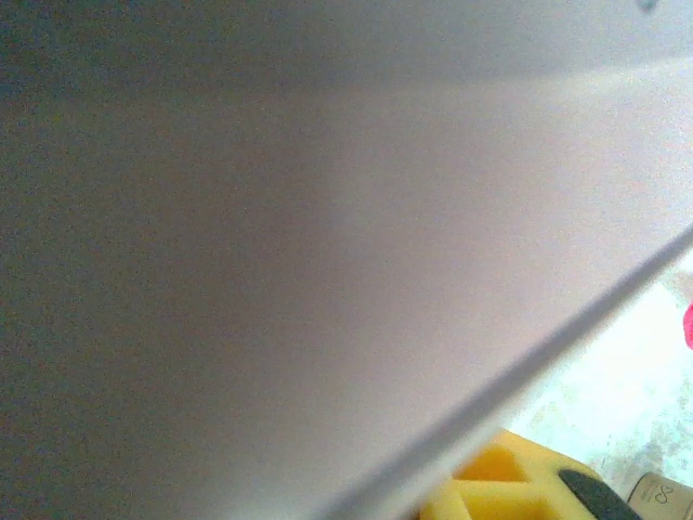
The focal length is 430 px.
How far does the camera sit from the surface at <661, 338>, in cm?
30.3 cm or so.
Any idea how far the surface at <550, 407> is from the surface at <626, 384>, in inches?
Estimated: 4.0 in.
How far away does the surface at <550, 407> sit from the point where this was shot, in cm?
Approximately 20.6 cm.
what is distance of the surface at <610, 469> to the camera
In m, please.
Close to 0.263 m.
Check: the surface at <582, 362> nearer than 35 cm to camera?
Yes
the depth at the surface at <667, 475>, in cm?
34.3 cm from the camera.
